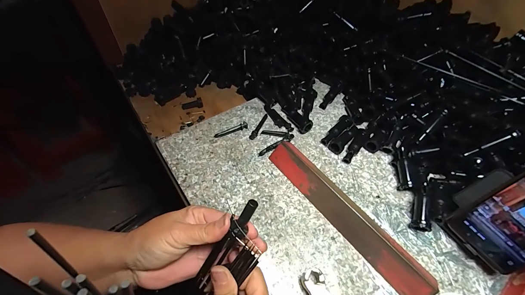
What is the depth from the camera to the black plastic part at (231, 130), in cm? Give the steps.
Edge pixels: (214, 135), (247, 124)
Real size across the view ≈ 5.9 cm
Apparent size = √((247 − 214)² + (135 − 124)²) = 35 px
Focal length ≈ 250 px
Depth = focal length × real size / apparent size = 250 × 5.9 / 35 = 42.1 cm
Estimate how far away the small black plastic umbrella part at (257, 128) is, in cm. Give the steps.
Edge pixels: (266, 113), (250, 139)
Real size across the view ≈ 5.3 cm
Apparent size = √((266 − 250)² + (139 − 113)²) = 31 px
Depth = focal length × real size / apparent size = 250 × 5.3 / 31 = 42.7 cm
